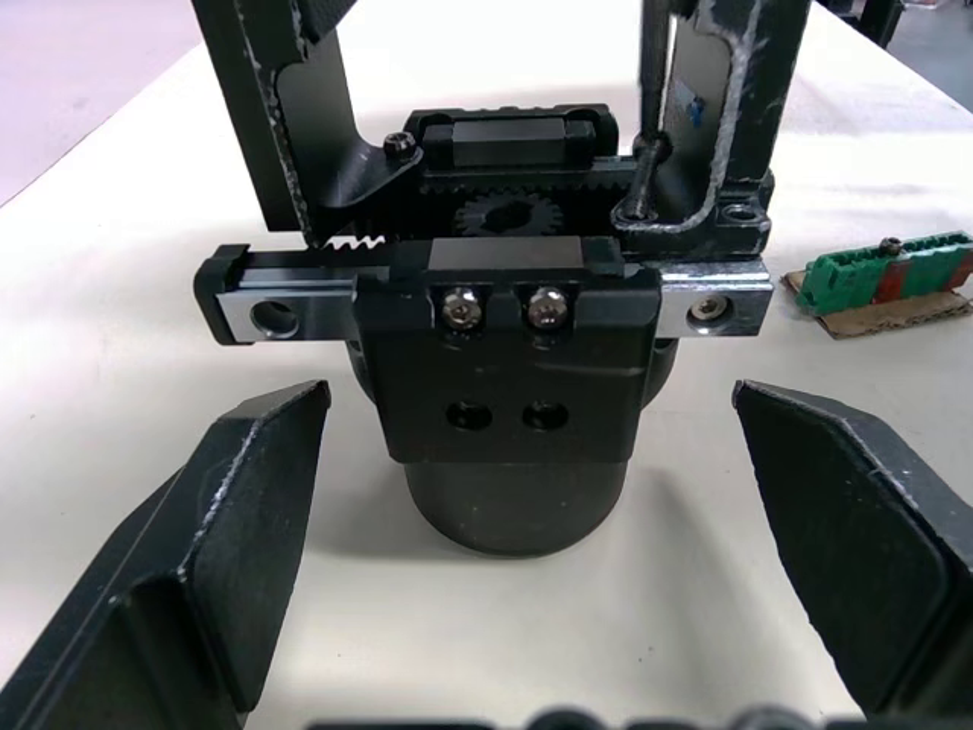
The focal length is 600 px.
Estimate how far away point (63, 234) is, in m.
0.213
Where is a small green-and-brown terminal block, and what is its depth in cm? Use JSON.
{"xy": [893, 269], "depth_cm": 15.5}
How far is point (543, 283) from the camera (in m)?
0.071
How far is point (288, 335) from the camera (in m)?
0.086
